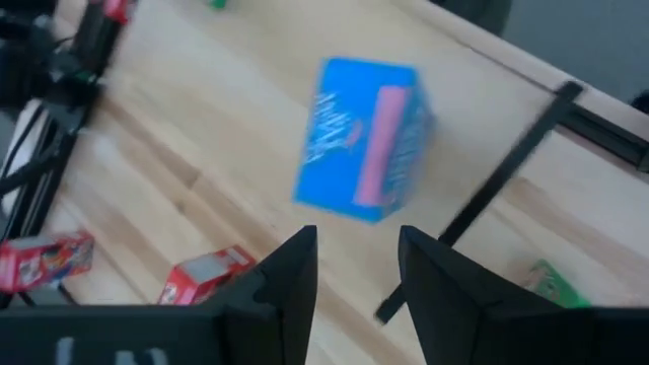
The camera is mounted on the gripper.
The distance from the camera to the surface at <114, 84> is 591 millimetres.
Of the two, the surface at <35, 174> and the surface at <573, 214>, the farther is the surface at <35, 174>.
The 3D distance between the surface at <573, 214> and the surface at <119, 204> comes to 701 millimetres.
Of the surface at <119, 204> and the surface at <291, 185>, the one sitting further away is the surface at <119, 204>.
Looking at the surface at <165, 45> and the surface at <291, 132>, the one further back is the surface at <165, 45>.
